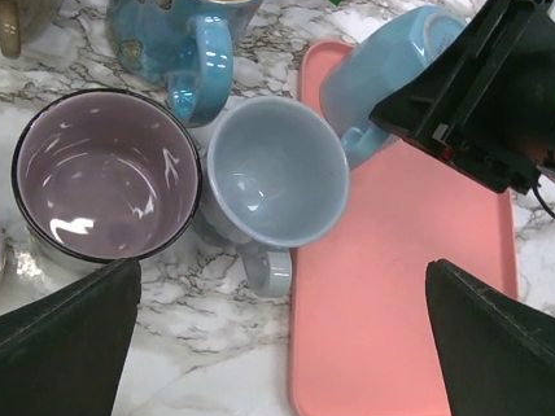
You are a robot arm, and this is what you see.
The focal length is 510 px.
Is the right half of the image free of the light blue mug at [405, 46]?
A. no B. yes
=> A.
If a perception system reported the light blue mug at [405, 46]'s side relative to the gripper in the camera view without error, which side would it report, left or right?
A. right B. left
=> A.
As a diptych made by cutting this image in two, which panel shows the part of the pink tray at [367, 376], right or left?
A. left B. right
=> B.
